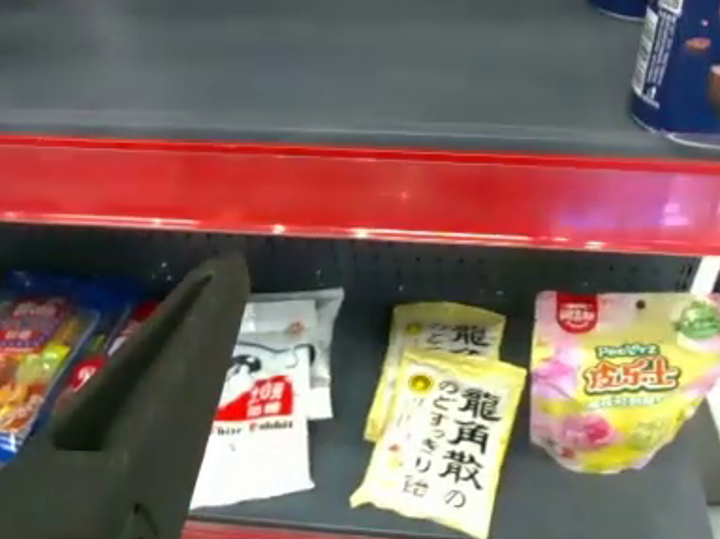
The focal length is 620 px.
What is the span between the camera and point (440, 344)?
69.9cm

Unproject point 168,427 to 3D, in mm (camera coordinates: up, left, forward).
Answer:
(-23, 28, 95)

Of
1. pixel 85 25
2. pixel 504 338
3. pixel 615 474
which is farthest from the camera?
pixel 504 338

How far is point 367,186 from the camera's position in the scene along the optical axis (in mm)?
273

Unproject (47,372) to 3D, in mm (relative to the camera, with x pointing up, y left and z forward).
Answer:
(-115, 337, 725)

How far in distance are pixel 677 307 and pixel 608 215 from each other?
0.28 meters

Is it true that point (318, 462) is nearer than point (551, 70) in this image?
No

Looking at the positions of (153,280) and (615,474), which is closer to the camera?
(615,474)

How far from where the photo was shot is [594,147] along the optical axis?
0.25 meters

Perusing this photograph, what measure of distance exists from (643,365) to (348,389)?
319 mm

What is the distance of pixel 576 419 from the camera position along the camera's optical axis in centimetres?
54.8

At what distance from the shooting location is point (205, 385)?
4.31 inches

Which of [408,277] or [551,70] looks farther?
[408,277]

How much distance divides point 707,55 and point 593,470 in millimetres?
475

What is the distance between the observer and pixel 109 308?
0.79m

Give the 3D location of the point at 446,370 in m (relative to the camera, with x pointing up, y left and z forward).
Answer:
(-0.112, -0.097, 0.667)

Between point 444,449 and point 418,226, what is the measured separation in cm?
38.6

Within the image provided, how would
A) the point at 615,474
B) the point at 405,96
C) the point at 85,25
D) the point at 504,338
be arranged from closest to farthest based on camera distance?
the point at 405,96 → the point at 85,25 → the point at 615,474 → the point at 504,338

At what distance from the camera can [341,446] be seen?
63.8cm

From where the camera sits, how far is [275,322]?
0.71 m

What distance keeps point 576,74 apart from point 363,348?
482 mm

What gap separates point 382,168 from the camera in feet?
0.88

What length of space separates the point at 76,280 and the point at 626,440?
0.68 m
